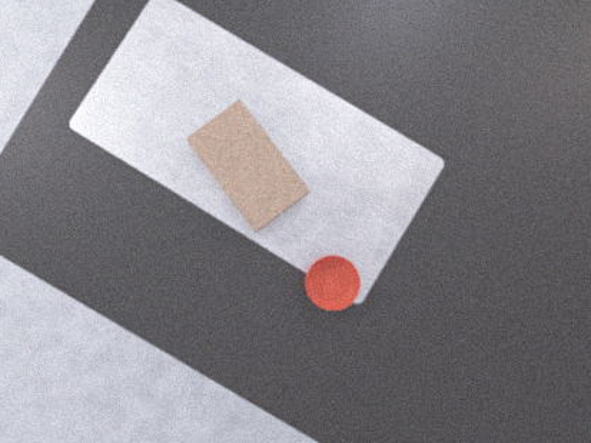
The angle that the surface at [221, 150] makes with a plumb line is 90 degrees.
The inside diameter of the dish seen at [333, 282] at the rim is 8.0 centimetres.
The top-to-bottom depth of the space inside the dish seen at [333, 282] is 1.8 centimetres.
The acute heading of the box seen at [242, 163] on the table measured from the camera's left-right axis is 53 degrees.
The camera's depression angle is 84 degrees.
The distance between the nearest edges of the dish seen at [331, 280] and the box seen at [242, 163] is 8.9 centimetres.
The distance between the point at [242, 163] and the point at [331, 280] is 22.5 centimetres.
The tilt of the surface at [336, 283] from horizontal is 0 degrees.
